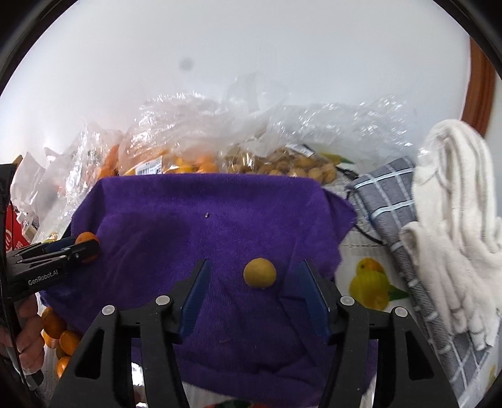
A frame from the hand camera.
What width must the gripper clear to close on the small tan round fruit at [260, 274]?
27 millimetres

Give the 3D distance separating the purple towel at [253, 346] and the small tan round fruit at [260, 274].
62 millimetres

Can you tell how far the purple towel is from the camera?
128 millimetres

